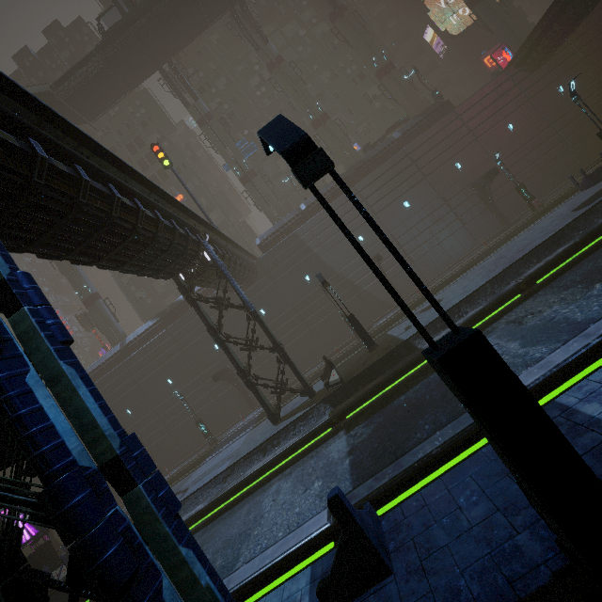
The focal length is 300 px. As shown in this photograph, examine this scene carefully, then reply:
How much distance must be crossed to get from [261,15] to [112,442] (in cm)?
5819

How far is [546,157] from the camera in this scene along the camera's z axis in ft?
93.2

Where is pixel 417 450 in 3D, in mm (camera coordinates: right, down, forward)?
(2683, 3444, 6953)

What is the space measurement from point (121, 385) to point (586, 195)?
40.9 meters

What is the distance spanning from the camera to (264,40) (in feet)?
117

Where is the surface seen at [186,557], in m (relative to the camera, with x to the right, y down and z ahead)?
(-1.51, 3.39, 3.98)

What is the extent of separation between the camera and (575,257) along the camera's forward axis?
1262 cm

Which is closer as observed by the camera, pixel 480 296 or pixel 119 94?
pixel 480 296

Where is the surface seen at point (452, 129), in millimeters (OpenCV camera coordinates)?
(14786, -16708, 29297)

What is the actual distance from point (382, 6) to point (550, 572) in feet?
205

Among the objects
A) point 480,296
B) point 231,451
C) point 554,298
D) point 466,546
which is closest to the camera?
point 466,546

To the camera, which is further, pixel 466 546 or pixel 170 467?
pixel 170 467

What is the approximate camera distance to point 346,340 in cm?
2945

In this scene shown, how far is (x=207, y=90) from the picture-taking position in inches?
1655

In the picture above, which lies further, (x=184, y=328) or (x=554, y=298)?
(x=184, y=328)

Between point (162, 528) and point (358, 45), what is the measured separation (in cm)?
4567

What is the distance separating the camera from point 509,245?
61.7ft

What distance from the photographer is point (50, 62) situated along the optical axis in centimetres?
4647

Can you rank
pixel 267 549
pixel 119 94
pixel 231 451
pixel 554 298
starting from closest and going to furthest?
pixel 267 549, pixel 554 298, pixel 231 451, pixel 119 94

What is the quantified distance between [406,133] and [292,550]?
34444mm

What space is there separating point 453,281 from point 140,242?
18.7m

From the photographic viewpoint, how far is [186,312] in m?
31.7

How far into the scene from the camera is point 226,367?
1172 inches
